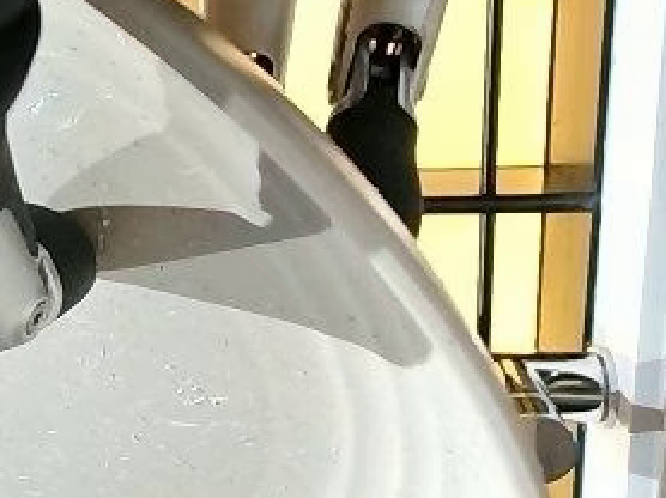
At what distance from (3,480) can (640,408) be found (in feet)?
1.300

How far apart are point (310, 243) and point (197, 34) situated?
0.029 metres

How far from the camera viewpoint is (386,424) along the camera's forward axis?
0.120 metres

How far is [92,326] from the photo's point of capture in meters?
0.136

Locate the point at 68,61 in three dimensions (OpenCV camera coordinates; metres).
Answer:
(-0.035, -0.025, 0.097)

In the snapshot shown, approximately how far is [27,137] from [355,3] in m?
0.055

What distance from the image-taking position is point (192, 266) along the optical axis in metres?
0.117

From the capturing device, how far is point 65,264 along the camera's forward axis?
4.43 inches

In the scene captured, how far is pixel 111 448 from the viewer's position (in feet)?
0.509

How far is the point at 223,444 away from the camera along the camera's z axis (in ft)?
0.468

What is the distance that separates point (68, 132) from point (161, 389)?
56 mm

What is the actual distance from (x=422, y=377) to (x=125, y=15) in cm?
5.9

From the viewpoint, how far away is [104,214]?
0.115m

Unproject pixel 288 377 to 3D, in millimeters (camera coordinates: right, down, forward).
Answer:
(-7, 21, 125)

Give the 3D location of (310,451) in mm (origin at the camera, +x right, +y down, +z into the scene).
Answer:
(-4, 35, 134)

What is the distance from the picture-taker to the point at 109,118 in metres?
0.102

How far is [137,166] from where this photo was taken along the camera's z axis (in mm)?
107

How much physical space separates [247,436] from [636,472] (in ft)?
1.327
